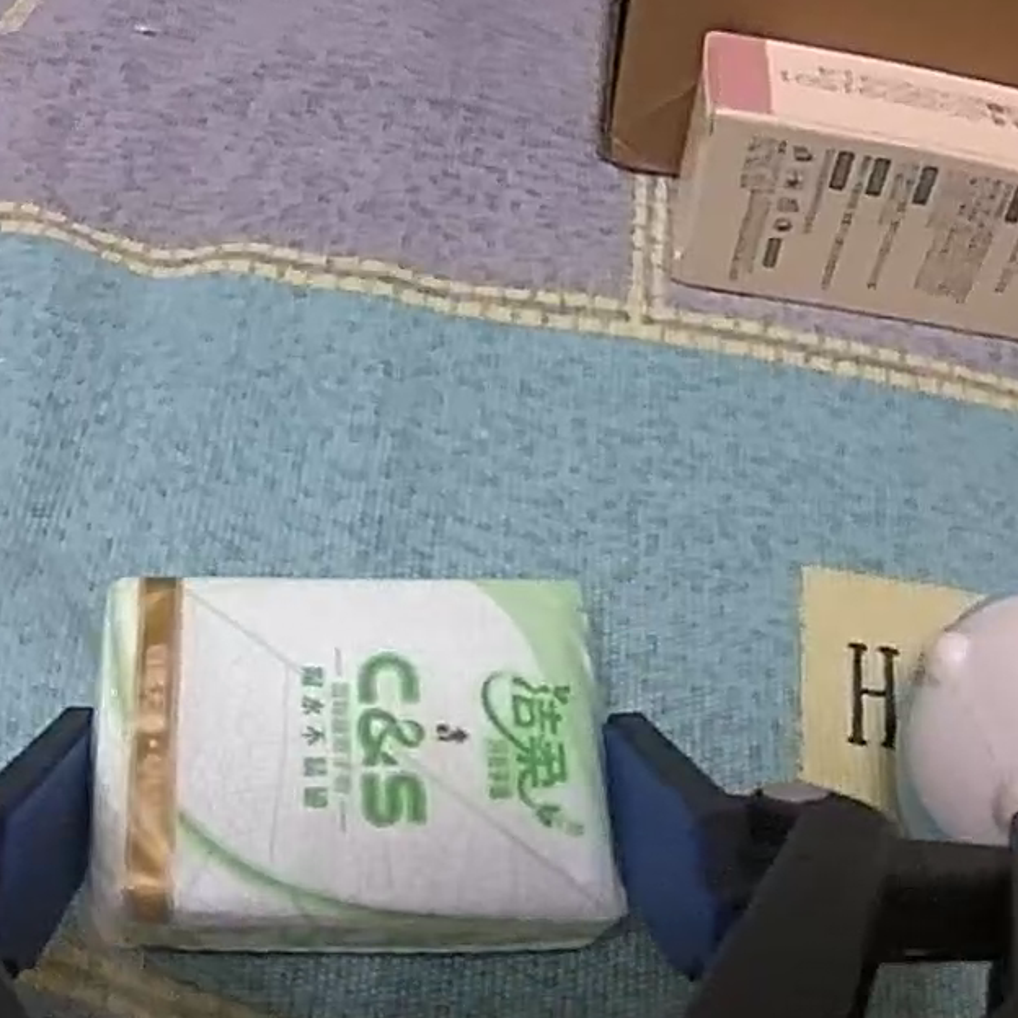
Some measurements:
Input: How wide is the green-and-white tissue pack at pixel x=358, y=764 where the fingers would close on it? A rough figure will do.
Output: ~6 cm
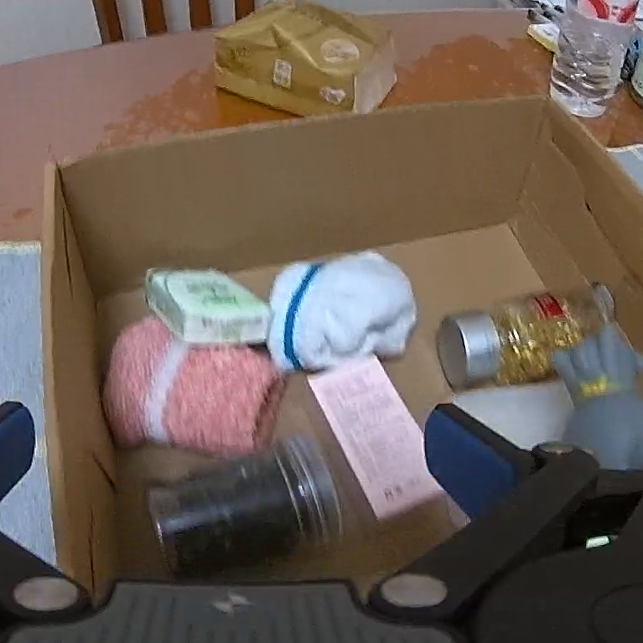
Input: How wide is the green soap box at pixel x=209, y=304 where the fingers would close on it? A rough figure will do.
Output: ~6 cm
